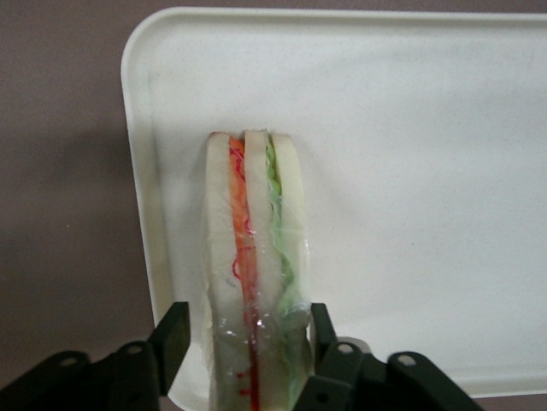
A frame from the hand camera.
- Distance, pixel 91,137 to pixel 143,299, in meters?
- 0.11 m
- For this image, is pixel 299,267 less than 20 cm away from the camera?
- yes
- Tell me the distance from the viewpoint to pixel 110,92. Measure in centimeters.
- 19 cm
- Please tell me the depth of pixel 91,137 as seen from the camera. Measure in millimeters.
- 192 mm
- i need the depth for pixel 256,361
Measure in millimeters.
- 132 mm
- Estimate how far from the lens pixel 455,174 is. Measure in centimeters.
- 21 cm
